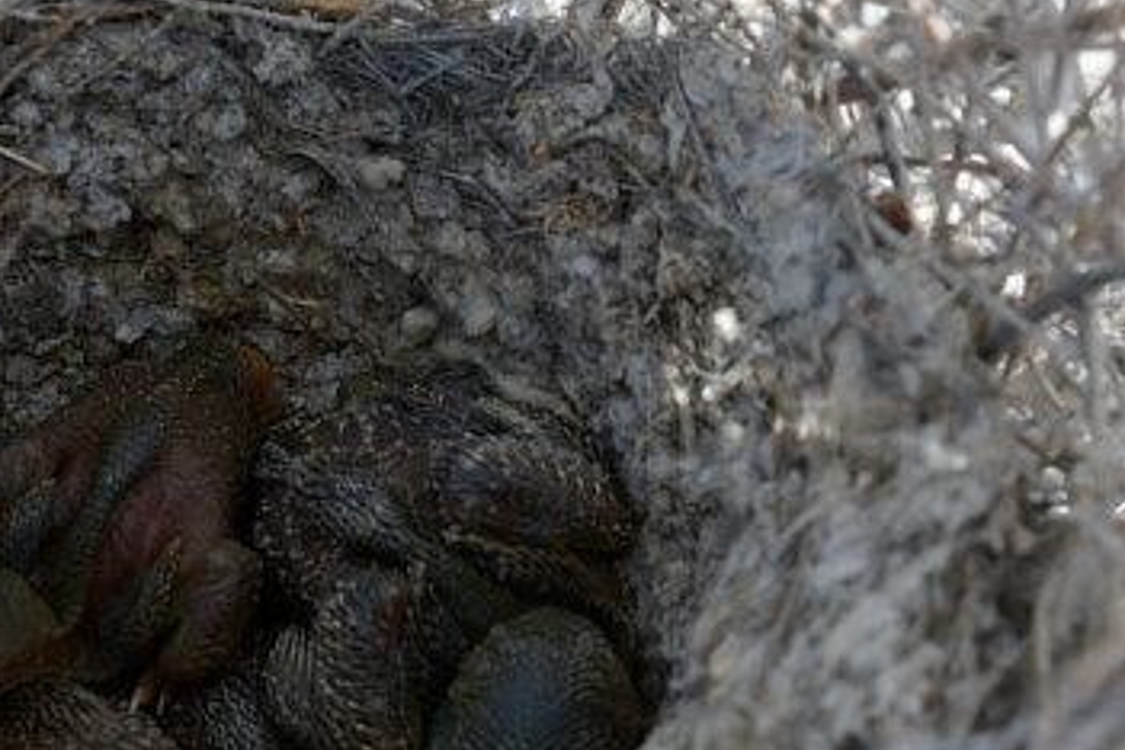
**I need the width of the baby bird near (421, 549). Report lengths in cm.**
I'd say 3.6 cm.

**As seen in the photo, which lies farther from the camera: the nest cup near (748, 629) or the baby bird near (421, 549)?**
the baby bird

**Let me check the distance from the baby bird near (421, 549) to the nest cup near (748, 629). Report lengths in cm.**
roughly 4.9 cm

